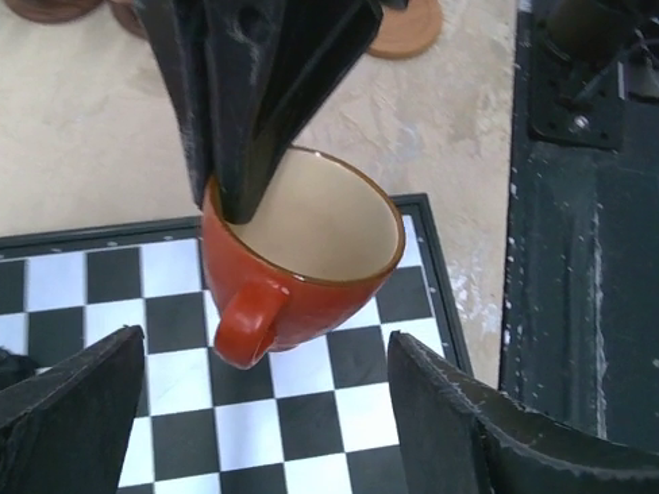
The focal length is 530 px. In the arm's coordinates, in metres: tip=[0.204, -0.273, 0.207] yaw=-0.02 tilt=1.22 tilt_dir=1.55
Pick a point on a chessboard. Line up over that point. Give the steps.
Chessboard: at (262, 470)
Where the gripper would land: (264, 344)
Offset right in the image ≈ -0.005 m
Offset up in the image ≈ -0.033 m
Image right, in the arm's axes = (cos(yaw), sin(yaw)) = (cos(-0.02), sin(-0.02)) = (1.000, -0.020)
Image up, in the arm's axes = (-sin(yaw), cos(yaw)) = (0.020, 1.000)
Move = offset right × image right + offset up × image up = -0.005 × (1.000, -0.020) + (-0.033) × (0.020, 1.000) = (-0.006, -0.033) m
Target = tip + move = (0.204, -0.273) + (-0.006, -0.033) = (0.198, -0.306) m
Length of the move = √((-0.006)² + (-0.033)²) = 0.034 m
Already lined up (within 0.02 m)? 0.034 ≥ 0.02, so no
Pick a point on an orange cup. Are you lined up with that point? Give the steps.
Orange cup: at (289, 273)
Where the gripper would land: (264, 344)
Offset right in the image ≈ 0.007 m
Offset up in the image ≈ 0.018 m
Image right, in the arm's axes = (cos(yaw), sin(yaw)) = (cos(-0.02), sin(-0.02)) = (1.000, -0.020)
Image up, in the arm's axes = (-sin(yaw), cos(yaw)) = (0.020, 1.000)
Move = offset right × image right + offset up × image up = 0.007 × (1.000, -0.020) + 0.018 × (0.020, 1.000) = (0.007, 0.018) m
Target = tip + move = (0.204, -0.273) + (0.007, 0.018) = (0.211, -0.255) m
Length of the move = √(0.007² + 0.018²) = 0.019 m
Lined up (within 0.02 m)? 0.019 < 0.02, so yes
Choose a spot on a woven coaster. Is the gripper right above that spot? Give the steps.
Woven coaster: at (409, 31)
Where the gripper would land: (264, 344)
Offset right in the image ≈ 0.106 m
Offset up in the image ≈ 0.300 m
Image right, in the arm's axes = (cos(yaw), sin(yaw)) = (cos(-0.02), sin(-0.02)) = (1.000, -0.020)
Image up, in the arm's axes = (-sin(yaw), cos(yaw)) = (0.020, 1.000)
Move = offset right × image right + offset up × image up = 0.106 × (1.000, -0.020) + 0.300 × (0.020, 1.000) = (0.112, 0.298) m
Target = tip + move = (0.204, -0.273) + (0.112, 0.298) = (0.316, 0.025) m
Length of the move = √(0.112² + 0.298²) = 0.318 m
Lined up (within 0.02 m)? 0.318 ≥ 0.02, so no
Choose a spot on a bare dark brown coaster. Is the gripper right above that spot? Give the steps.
Bare dark brown coaster: at (31, 3)
Where the gripper would land: (264, 344)
Offset right in the image ≈ -0.198 m
Offset up in the image ≈ 0.310 m
Image right, in the arm's axes = (cos(yaw), sin(yaw)) = (cos(-0.02), sin(-0.02)) = (1.000, -0.020)
Image up, in the arm's axes = (-sin(yaw), cos(yaw)) = (0.020, 1.000)
Move = offset right × image right + offset up × image up = -0.198 × (1.000, -0.020) + 0.310 × (0.020, 1.000) = (-0.192, 0.314) m
Target = tip + move = (0.204, -0.273) + (-0.192, 0.314) = (0.012, 0.041) m
Length of the move = √((-0.192)² + 0.314²) = 0.368 m
Lined up (within 0.02 m)? 0.368 ≥ 0.02, so no
